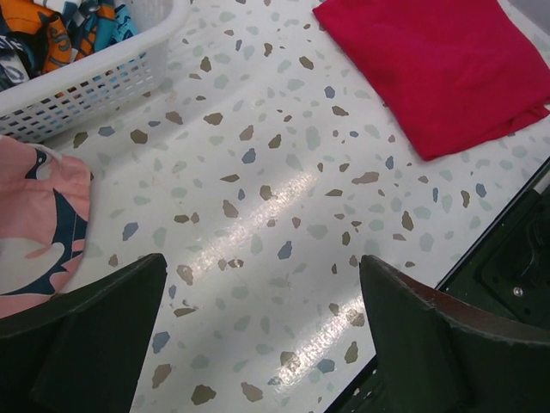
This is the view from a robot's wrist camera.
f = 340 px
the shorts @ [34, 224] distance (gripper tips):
23.2 cm.
